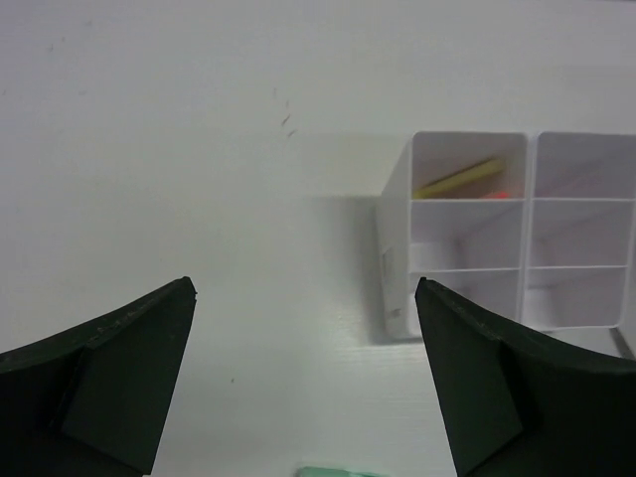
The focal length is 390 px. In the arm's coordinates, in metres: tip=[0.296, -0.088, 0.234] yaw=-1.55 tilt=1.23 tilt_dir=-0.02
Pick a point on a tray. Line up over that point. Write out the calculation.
Tray: pixel (397, 249)
Going straight down, the gripper lands at: (286, 344)
Error right in the image ≈ 0.087 m
Error up in the image ≈ 0.069 m
Image right, in the arm's axes = (cos(yaw), sin(yaw)) = (cos(-1.55), sin(-1.55)) = (0.021, -1.000)
Image up, in the arm's axes = (-sin(yaw), cos(yaw)) = (1.000, 0.021)
Move = error right · image right + error up · image up = 0.087 · (0.021, -1.000) + 0.069 · (1.000, 0.021) = (0.071, -0.086) m
Goal = tip + move = (0.296, -0.088) + (0.071, -0.086) = (0.367, -0.174) m
Length of the move = √(0.071² + (-0.086)²) = 0.112 m
Lined up to begin with (within 0.02 m)? 0.112 ≥ 0.02, so no
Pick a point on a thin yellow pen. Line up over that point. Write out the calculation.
Thin yellow pen: pixel (459, 179)
Going straight down, the gripper lands at: (286, 344)
Error right in the image ≈ 0.147 m
Error up in the image ≈ 0.135 m
Image right, in the arm's axes = (cos(yaw), sin(yaw)) = (cos(-1.55), sin(-1.55)) = (0.021, -1.000)
Image up, in the arm's axes = (-sin(yaw), cos(yaw)) = (1.000, 0.021)
Move = error right · image right + error up · image up = 0.147 · (0.021, -1.000) + 0.135 · (1.000, 0.021) = (0.138, -0.144) m
Goal = tip + move = (0.296, -0.088) + (0.138, -0.144) = (0.434, -0.232) m
Length of the move = √(0.138² + (-0.144)²) = 0.199 m
Lined up to begin with (within 0.02 m)? 0.199 ≥ 0.02, so no
